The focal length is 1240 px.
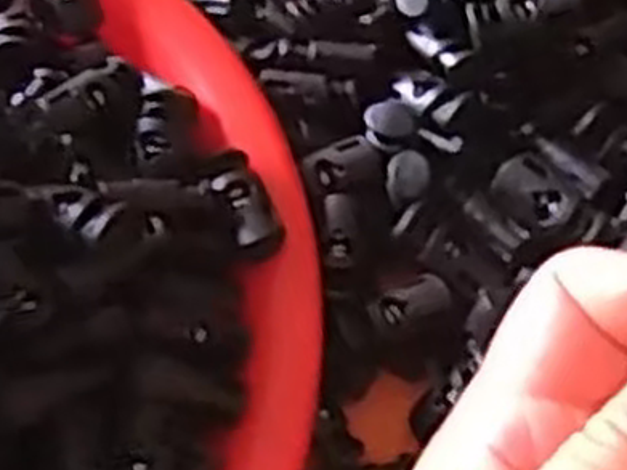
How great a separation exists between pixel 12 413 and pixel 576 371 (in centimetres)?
11.0

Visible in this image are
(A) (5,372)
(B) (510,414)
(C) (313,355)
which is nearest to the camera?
(B) (510,414)

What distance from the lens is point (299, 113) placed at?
0.317m

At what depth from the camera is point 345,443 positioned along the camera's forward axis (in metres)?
0.290

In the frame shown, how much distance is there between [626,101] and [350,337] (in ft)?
0.298

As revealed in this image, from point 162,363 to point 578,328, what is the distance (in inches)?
3.69

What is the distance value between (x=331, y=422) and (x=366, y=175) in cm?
6.0

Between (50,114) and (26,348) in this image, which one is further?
(50,114)

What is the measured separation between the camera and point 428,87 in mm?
315

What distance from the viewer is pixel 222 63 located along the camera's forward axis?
317mm

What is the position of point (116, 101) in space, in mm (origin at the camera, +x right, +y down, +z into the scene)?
(-47, -32, 295)

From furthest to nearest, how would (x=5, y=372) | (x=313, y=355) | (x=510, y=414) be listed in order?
(x=313, y=355), (x=5, y=372), (x=510, y=414)

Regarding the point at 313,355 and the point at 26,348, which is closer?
the point at 26,348

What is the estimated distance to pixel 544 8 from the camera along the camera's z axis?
30.3cm

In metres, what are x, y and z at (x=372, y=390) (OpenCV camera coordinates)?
(0.014, 0.037, 0.300)

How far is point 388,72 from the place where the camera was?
31.8 cm

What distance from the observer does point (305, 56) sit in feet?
1.046

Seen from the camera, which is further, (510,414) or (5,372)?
(5,372)

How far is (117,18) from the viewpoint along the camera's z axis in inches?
12.77

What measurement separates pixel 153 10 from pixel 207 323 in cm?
9.1

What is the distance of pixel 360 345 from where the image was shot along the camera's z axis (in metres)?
0.291

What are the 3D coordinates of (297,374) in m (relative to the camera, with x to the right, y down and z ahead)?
(-0.004, 0.031, 0.281)
